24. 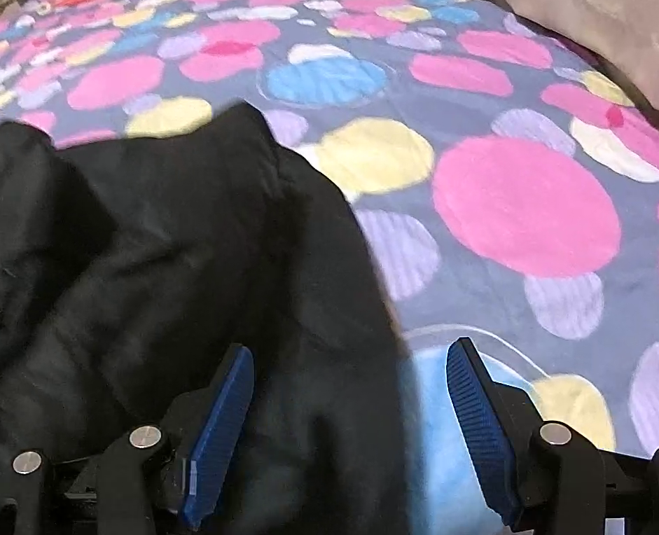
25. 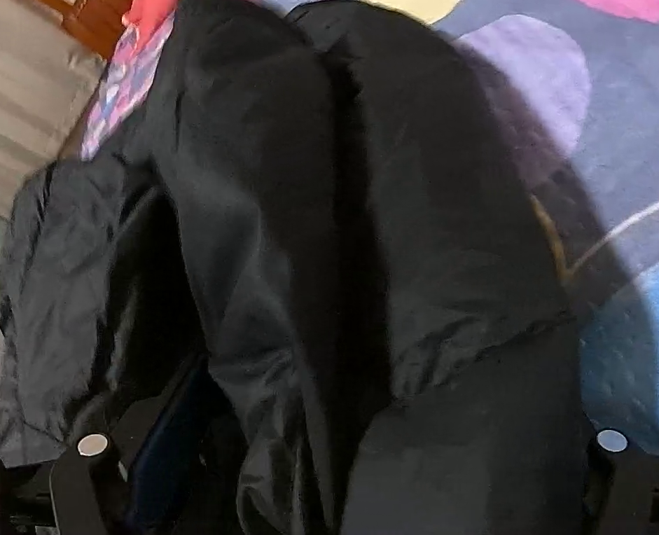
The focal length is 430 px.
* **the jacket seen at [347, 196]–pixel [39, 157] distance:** 241.1 cm.
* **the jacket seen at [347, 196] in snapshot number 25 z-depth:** 8.9 cm.
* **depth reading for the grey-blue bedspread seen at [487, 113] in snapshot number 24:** 40.0 cm.
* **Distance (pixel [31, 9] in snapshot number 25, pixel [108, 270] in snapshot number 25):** 203.6 cm.
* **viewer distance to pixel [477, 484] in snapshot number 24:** 18.8 cm.
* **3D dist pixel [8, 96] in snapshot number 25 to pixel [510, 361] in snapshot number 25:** 232.7 cm.
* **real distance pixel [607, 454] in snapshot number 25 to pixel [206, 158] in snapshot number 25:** 9.8 cm.
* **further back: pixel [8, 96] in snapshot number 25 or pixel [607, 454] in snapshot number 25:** Pixel [8, 96] in snapshot number 25.
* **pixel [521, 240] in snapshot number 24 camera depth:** 28.6 cm.
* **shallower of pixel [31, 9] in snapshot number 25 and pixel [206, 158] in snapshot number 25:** Pixel [206, 158] in snapshot number 25.
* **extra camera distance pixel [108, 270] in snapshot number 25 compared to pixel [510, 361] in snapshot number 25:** 3.7 cm.
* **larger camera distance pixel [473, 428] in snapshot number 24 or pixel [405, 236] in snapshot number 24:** Pixel [405, 236] in snapshot number 24.
